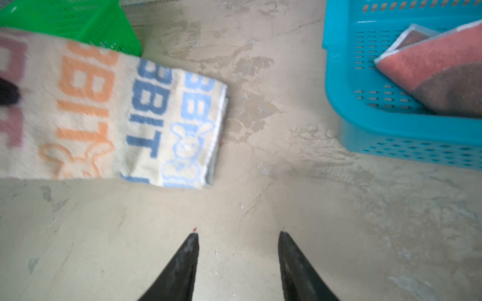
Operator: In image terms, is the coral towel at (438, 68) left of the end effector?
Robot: no
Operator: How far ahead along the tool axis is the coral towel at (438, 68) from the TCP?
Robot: about 0.114 m
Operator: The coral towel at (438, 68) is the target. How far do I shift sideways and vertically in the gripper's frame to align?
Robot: 0.195 m to the right, then 0.079 m up
